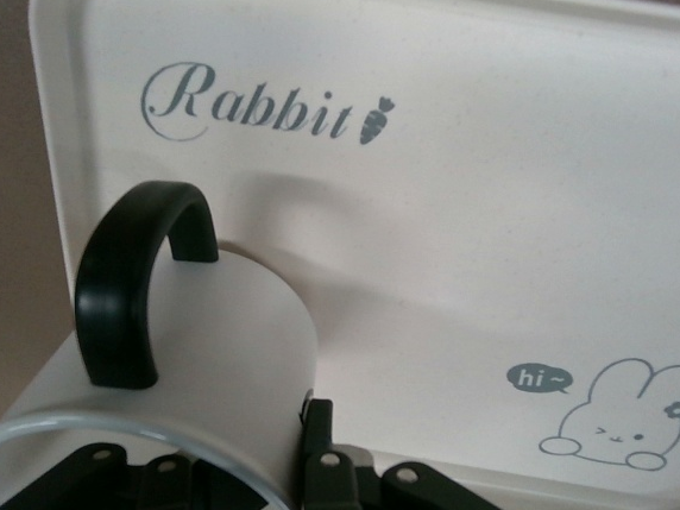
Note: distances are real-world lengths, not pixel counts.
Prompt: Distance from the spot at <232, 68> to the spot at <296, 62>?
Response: 2.2 centimetres

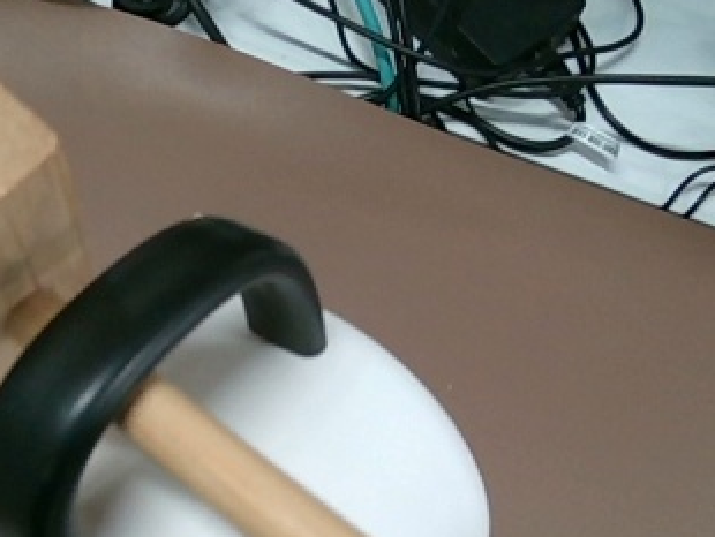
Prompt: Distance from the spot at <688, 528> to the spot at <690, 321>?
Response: 11.7 centimetres

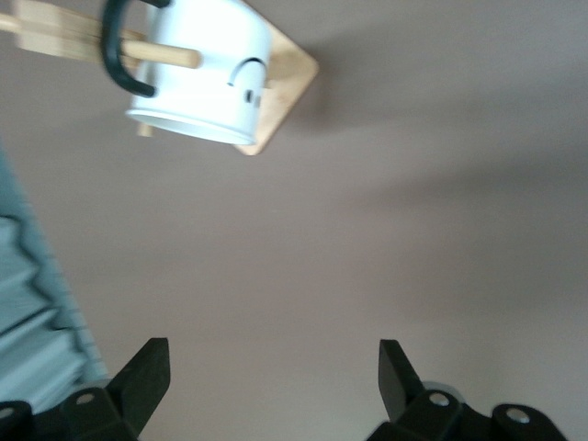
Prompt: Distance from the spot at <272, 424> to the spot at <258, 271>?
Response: 32.8 centimetres

